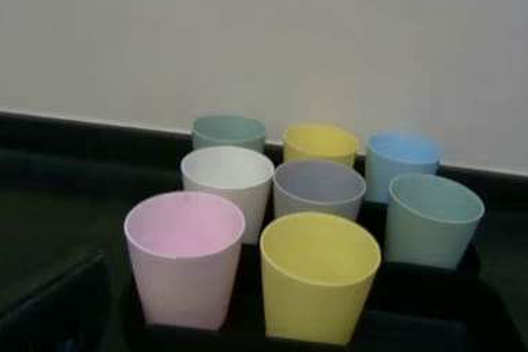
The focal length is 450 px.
Q: After a left-right flip of the image, is the pale pink cup at (x=185, y=225) to the left or right of the yellow cup at (x=320, y=253)? Return JSON.
A: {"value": "right"}
Q: Suppose the robot spins its wrist half a turn around the camera's viewing axis. Would the yellow cup at (x=320, y=253) then appear left or right of the pale pink cup at (x=185, y=225)? Return JSON.
A: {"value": "left"}
